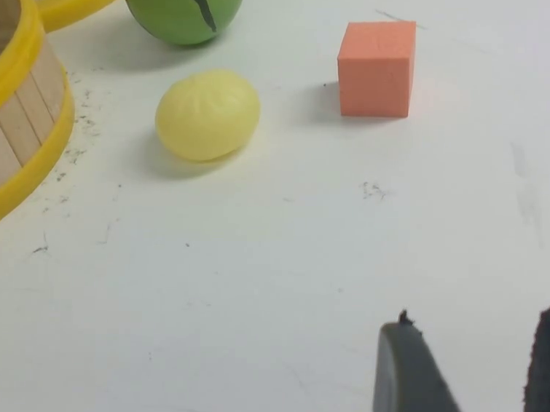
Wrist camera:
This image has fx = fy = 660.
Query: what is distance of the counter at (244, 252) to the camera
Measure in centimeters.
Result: 28.5 centimeters
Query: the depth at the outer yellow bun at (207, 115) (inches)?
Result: 12.2 inches
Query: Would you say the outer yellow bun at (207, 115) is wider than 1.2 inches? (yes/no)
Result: yes
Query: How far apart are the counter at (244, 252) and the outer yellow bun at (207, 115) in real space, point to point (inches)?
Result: 2.7 inches
